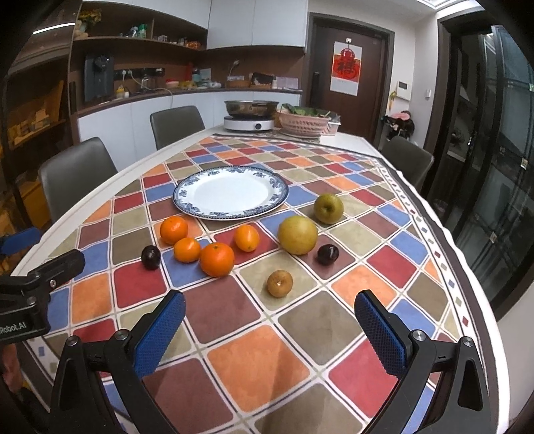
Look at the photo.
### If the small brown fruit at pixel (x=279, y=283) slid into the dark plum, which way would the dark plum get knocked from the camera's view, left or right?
Left.

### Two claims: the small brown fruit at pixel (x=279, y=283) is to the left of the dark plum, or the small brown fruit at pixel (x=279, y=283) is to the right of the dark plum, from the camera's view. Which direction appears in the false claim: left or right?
Left.

